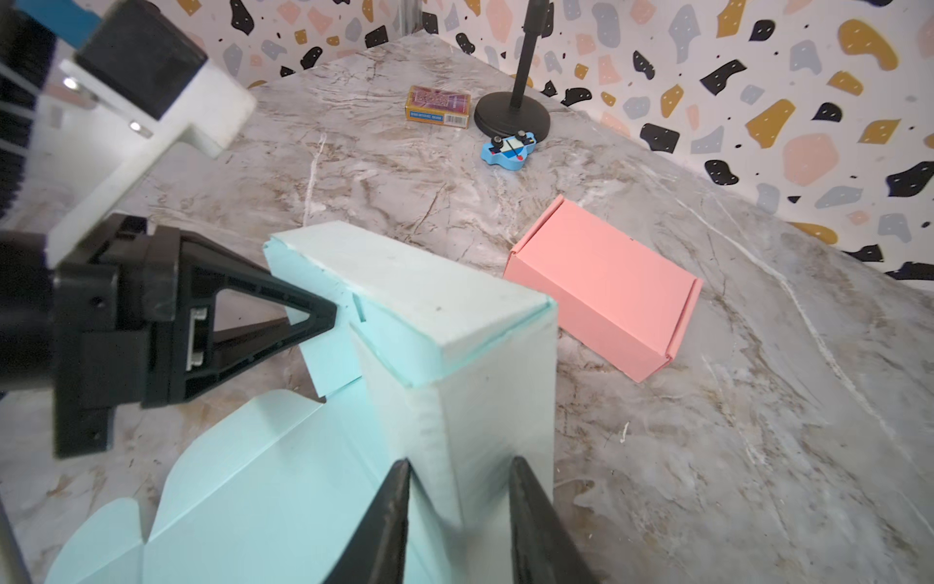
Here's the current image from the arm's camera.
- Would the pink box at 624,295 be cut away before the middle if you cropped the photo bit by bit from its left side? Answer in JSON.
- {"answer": "no"}
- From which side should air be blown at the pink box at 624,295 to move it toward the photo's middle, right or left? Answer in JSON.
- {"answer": "right"}
